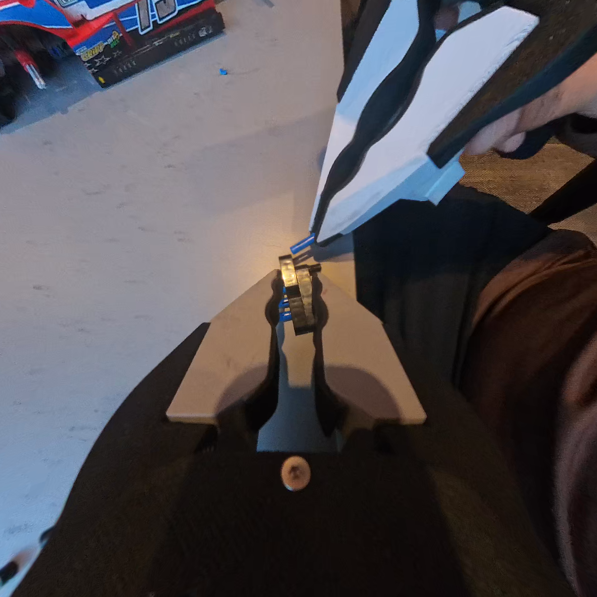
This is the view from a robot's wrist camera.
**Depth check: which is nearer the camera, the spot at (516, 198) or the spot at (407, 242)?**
the spot at (407, 242)

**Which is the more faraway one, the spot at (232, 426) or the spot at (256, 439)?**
the spot at (256, 439)

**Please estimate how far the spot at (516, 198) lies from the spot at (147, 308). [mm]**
around 1220 millimeters

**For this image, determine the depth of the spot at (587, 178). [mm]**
around 295 millimeters

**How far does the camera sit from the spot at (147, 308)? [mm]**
around 150 millimeters

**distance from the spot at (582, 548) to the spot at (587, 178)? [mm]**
around 371 millimeters

